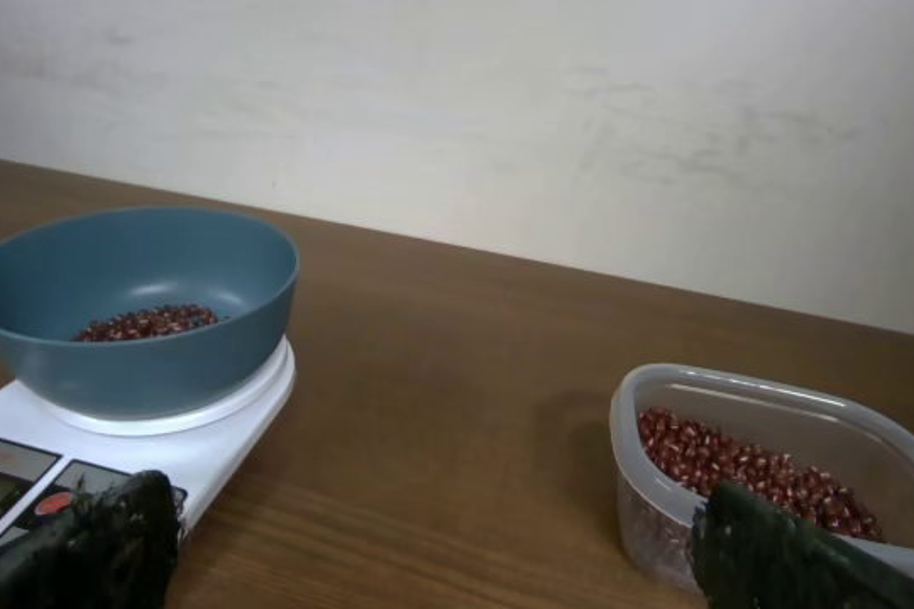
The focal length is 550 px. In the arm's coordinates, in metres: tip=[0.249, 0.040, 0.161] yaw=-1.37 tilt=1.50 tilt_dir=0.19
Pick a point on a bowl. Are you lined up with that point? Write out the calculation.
Bowl: pixel (100, 264)
Going straight down, the gripper lands: below the picture
Gap right in the picture ≈ -0.221 m
Gap up in the picture ≈ 0.260 m
Picture right, in the arm's axes = (cos(yaw), sin(yaw)) = (cos(-1.37), sin(-1.37)) = (0.199, -0.980)
Picture up, in the arm's axes = (-sin(yaw), cos(yaw)) = (0.980, 0.199)
Move = gap right × picture right + gap up × picture up = -0.221 × (0.199, -0.980) + 0.260 × (0.980, 0.199) = (0.211, 0.268) m
Target = tip + move = (0.249, 0.040) + (0.211, 0.268) = (0.460, 0.308) m
Length of the move = √(0.211² + 0.268²) = 0.341 m
Lined up (within 0.02 m)? 0.341 ≥ 0.02, so no
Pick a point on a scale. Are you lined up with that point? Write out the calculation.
Scale: pixel (17, 450)
Going straight down, the gripper lands: below the picture
Gap right in the picture ≈ -0.211 m
Gap up in the picture ≈ 0.145 m
Picture right, in the arm's axes = (cos(yaw), sin(yaw)) = (cos(-1.37), sin(-1.37)) = (0.199, -0.980)
Picture up, in the arm's axes = (-sin(yaw), cos(yaw)) = (0.980, 0.199)
Move = gap right × picture right + gap up × picture up = -0.211 × (0.199, -0.980) + 0.145 × (0.980, 0.199) = (0.100, 0.236) m
Target = tip + move = (0.249, 0.040) + (0.100, 0.236) = (0.349, 0.276) m
Length of the move = √(0.100² + 0.236²) = 0.256 m
Lined up (within 0.02 m)? 0.256 ≥ 0.02, so no
